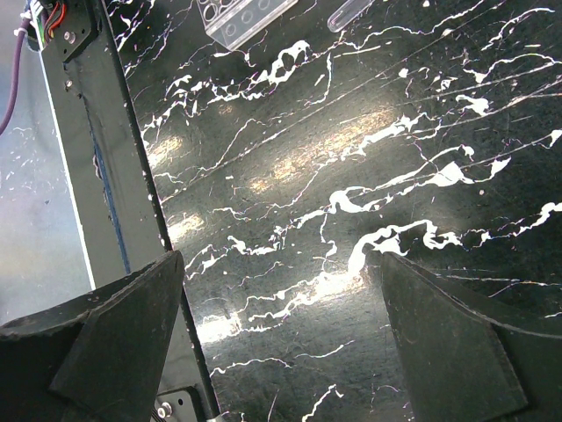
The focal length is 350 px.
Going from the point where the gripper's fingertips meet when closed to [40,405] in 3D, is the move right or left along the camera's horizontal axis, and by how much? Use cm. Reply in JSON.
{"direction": "left", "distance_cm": 4.5}

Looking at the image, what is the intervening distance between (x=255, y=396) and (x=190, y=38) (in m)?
0.342

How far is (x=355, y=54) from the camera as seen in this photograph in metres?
0.260

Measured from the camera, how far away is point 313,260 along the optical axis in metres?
0.273

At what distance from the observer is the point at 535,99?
8.14 inches

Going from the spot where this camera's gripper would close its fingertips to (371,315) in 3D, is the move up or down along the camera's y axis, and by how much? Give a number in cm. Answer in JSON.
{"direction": "down", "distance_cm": 5.4}

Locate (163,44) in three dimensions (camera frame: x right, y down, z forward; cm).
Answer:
(-12.7, -17.8, 35.8)

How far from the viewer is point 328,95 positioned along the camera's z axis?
27.0 cm

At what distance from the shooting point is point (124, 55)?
0.387m

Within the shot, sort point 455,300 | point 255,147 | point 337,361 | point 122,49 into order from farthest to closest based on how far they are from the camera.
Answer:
point 122,49
point 255,147
point 337,361
point 455,300

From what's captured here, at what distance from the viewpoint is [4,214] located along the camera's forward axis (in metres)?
0.500

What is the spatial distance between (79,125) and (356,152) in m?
0.350

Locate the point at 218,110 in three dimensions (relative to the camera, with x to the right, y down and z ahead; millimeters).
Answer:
(-62, -98, 321)

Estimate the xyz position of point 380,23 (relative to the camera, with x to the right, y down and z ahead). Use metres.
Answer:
(0.071, -0.141, 0.252)

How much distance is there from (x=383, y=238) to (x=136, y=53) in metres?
0.332

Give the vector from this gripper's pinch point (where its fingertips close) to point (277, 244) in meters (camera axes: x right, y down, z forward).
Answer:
(-0.004, 0.006, 0.139)

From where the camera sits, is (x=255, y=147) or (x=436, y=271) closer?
(x=436, y=271)

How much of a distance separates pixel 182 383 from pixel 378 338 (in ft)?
0.659

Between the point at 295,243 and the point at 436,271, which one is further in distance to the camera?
the point at 295,243

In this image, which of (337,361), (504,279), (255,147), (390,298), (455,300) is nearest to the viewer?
(455,300)

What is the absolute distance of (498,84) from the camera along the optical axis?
0.216 metres

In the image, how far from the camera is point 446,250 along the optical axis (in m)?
0.228

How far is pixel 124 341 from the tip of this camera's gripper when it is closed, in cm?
7.1

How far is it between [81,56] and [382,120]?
1.268 ft

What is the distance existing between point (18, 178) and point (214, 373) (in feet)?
1.340

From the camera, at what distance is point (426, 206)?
234 millimetres

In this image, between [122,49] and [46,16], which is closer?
[122,49]
